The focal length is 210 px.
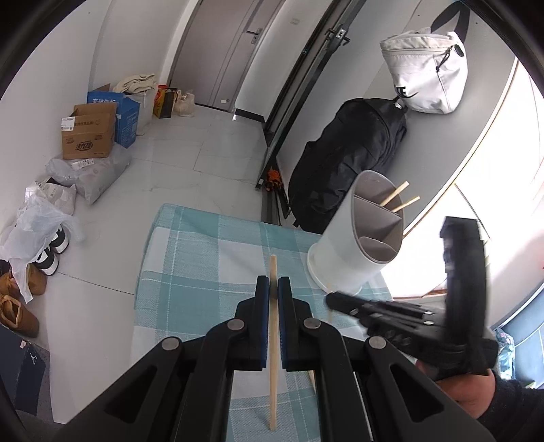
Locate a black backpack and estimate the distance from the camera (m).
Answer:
[347, 160], 0.488 m

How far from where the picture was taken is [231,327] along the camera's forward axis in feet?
0.25

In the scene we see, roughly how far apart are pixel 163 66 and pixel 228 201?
1.92 metres

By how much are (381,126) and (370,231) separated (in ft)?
1.02

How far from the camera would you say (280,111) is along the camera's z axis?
6.079 feet

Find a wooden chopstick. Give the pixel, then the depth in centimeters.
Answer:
[273,357], 11.9 centimeters

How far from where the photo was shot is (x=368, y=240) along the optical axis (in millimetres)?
267

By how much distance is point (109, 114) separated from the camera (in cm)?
58.9

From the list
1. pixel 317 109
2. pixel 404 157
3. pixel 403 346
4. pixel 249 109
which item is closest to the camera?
pixel 403 346

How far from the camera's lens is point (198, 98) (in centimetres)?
196.1

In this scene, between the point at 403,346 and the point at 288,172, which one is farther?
the point at 288,172

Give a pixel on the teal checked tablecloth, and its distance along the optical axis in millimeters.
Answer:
(204, 272), 260 millimeters

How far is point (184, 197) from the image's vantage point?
94.3 cm

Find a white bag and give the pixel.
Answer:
(425,75)

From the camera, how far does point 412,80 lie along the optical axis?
0.31 metres

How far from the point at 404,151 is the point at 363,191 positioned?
33.3 cm

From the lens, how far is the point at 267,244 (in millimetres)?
345

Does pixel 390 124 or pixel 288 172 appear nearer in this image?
pixel 390 124

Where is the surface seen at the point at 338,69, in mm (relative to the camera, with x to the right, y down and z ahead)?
(367, -886, 848)

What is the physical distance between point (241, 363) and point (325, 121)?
1.09m

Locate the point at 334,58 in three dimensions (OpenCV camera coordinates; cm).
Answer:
(37.5, -102.9, 88.6)
